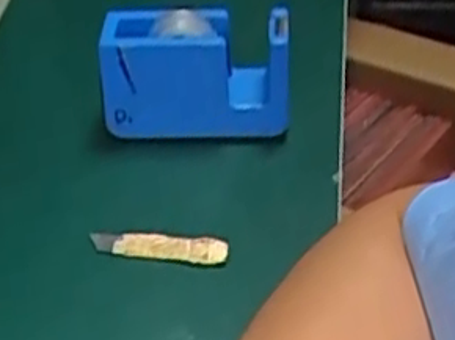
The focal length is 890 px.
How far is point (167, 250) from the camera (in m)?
0.558
